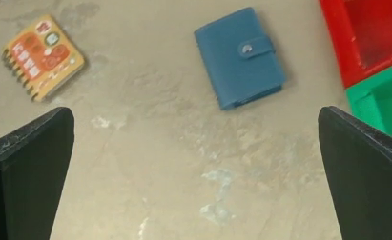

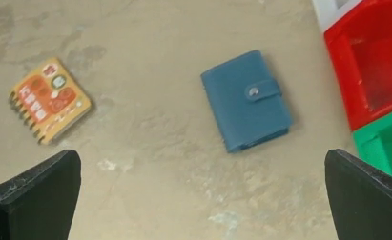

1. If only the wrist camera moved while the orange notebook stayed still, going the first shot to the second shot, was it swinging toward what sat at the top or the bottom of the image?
The top
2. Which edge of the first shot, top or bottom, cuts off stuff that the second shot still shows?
Top
